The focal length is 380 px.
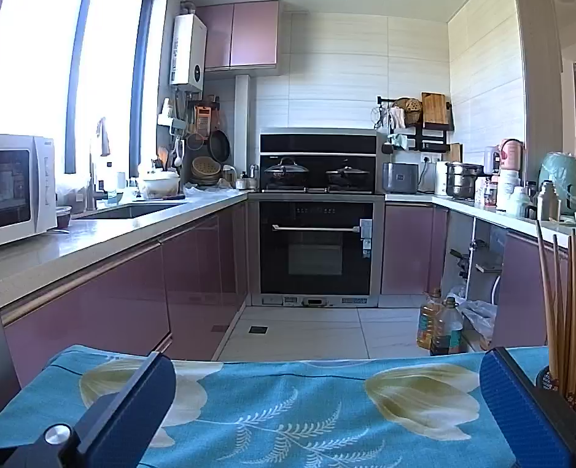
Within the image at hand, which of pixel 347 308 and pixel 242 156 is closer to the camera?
pixel 347 308

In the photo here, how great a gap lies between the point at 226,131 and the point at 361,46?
1300 mm

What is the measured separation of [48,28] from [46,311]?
1.40 metres

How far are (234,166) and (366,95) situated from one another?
1.20 m

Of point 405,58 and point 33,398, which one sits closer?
point 33,398

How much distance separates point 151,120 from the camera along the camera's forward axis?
227.0cm

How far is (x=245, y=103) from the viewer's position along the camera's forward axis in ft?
9.49

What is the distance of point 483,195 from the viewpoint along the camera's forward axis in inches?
74.46

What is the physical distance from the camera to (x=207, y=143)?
9.428ft

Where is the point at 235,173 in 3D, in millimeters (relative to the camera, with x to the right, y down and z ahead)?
(-406, -463, 2868)

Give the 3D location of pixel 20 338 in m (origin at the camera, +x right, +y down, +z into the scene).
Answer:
(-0.447, 0.165, 0.492)

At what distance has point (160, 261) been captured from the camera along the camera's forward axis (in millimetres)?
1157

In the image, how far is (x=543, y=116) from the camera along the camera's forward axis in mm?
1601

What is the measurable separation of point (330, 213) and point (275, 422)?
2.20 m

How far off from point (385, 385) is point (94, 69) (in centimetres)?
208.4

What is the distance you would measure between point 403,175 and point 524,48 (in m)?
1.23

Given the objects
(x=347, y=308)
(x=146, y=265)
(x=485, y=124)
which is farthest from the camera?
(x=347, y=308)

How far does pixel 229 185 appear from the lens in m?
2.81

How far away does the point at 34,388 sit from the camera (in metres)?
0.34

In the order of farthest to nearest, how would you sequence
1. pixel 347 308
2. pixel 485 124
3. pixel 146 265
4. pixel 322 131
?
pixel 322 131 > pixel 347 308 > pixel 485 124 > pixel 146 265

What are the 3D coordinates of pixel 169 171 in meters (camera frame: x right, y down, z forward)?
(-0.725, -0.377, 2.201)

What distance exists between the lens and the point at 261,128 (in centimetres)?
296.0
